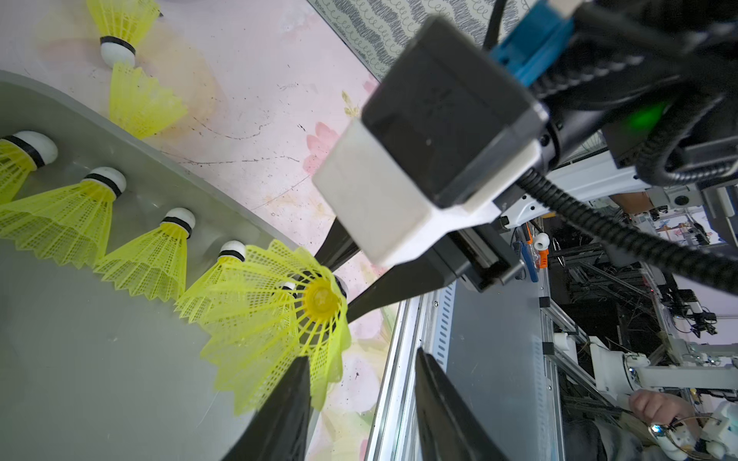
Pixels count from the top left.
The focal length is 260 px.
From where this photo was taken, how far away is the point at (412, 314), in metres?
0.440 metres

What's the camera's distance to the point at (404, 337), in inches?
16.4 inches

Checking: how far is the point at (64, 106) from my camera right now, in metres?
0.193 metres

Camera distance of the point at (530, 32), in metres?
0.063 metres

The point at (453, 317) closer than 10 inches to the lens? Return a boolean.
False

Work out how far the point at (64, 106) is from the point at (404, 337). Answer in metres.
0.445 metres

